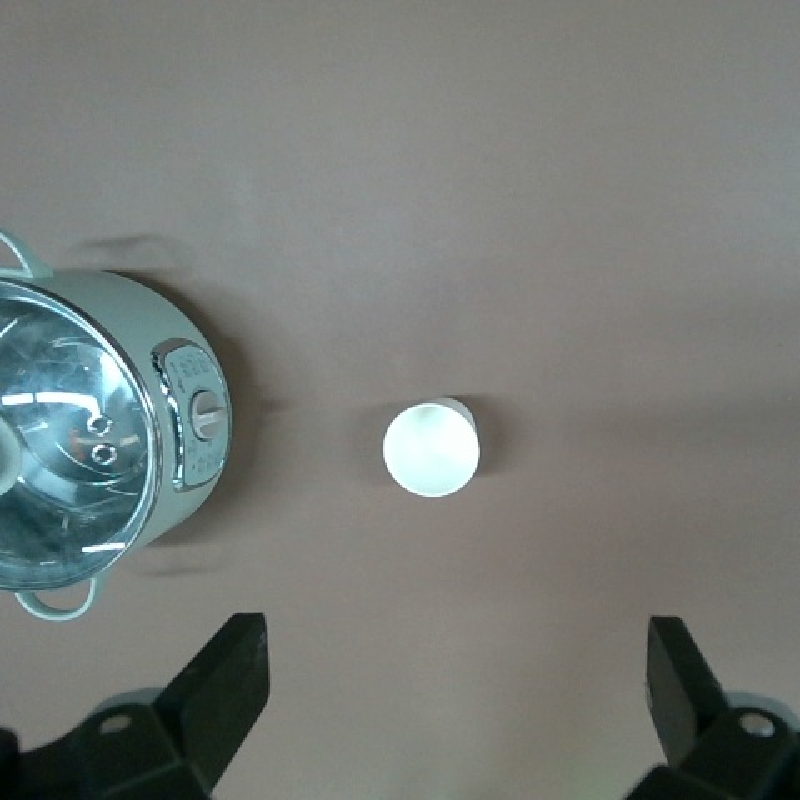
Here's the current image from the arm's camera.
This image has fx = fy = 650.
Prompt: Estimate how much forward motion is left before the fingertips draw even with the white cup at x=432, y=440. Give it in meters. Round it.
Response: 0.35 meters.

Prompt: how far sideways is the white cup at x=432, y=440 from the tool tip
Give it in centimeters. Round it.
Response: Left by 4 centimeters.

